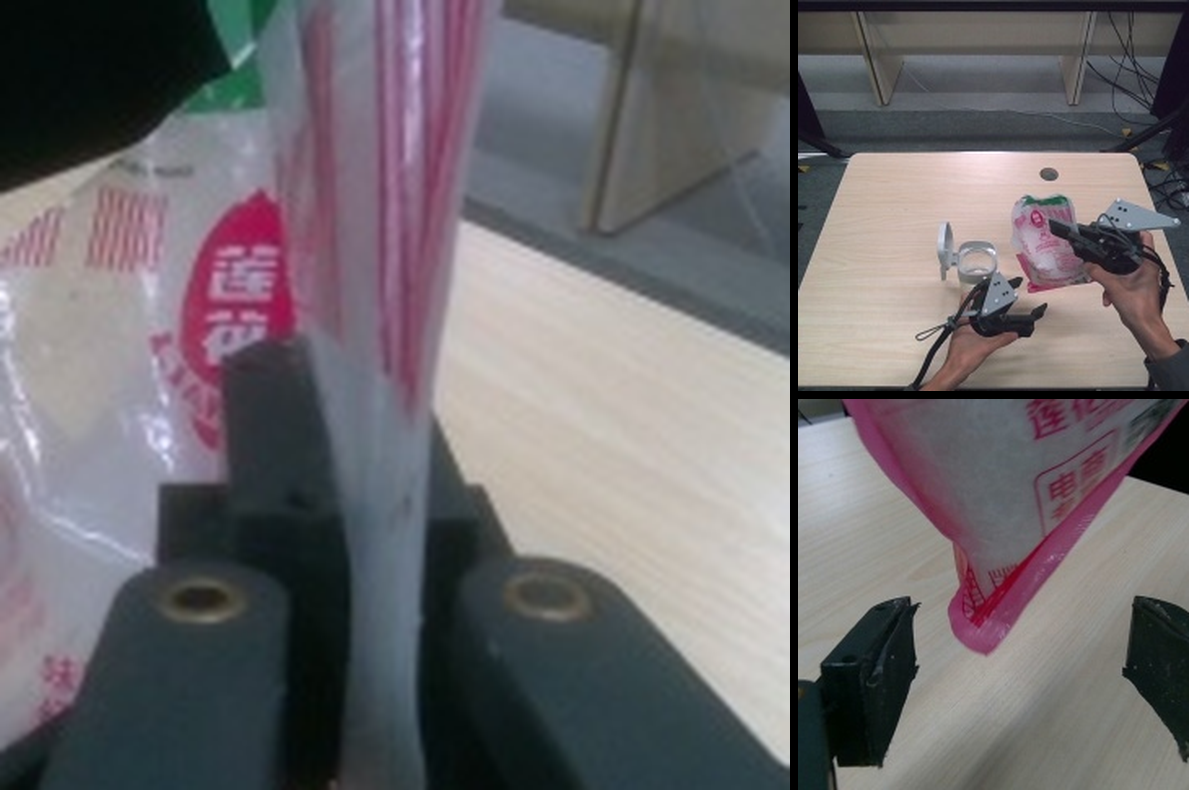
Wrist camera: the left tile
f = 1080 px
Question: Can you tell how far the spot at pixel <738, 269> is from the camera? No need to be exact.
Answer: Looks like 1945 millimeters.

Question: What's the depth of the spot at pixel <535, 668> in this frame? No need to be exact.
Answer: I'd say 68 millimeters.

Question: Compared with the spot at pixel <520, 155>, is the spot at pixel <629, 565> farther from the camera? Reply YES or NO.
Answer: NO.

Question: How far away from the viewer does the spot at pixel <590, 66> sit? No need to be exact.
Answer: The spot at pixel <590, 66> sits about 2318 millimeters away.

Question: Is the spot at pixel <71, 2> more than 400 millimeters from where the picture was taken? Reply YES or NO.
Answer: YES.

Question: What's the z-distance of the spot at pixel <209, 699> from the camera? No need to be exact.
Answer: The spot at pixel <209, 699> sits about 62 millimeters away.

